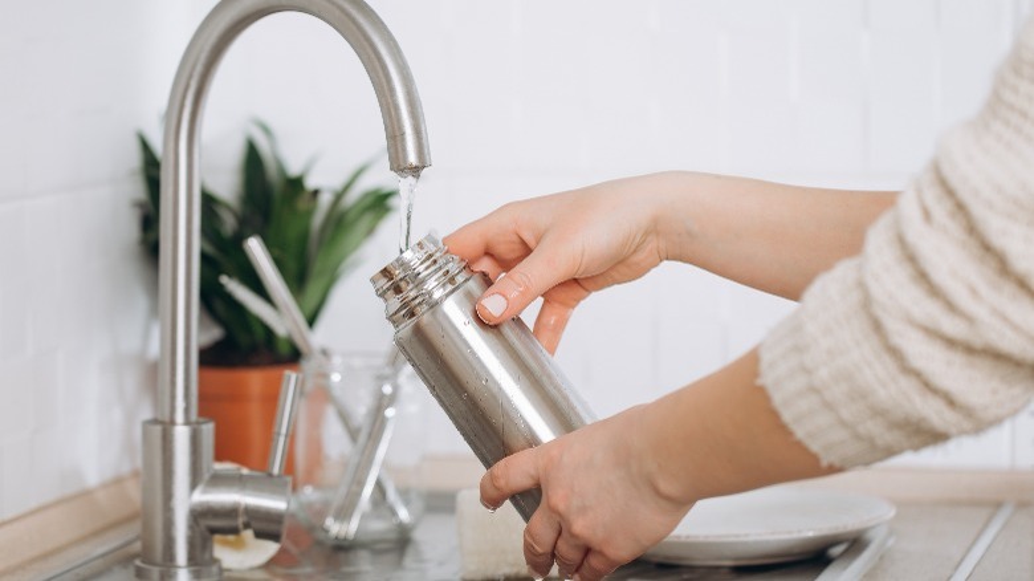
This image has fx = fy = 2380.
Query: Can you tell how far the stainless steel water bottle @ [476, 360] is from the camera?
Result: About 131 cm
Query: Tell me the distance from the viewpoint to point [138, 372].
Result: About 172 cm
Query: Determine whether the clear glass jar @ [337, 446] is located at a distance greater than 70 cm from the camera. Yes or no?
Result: Yes
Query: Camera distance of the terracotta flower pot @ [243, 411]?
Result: About 172 cm
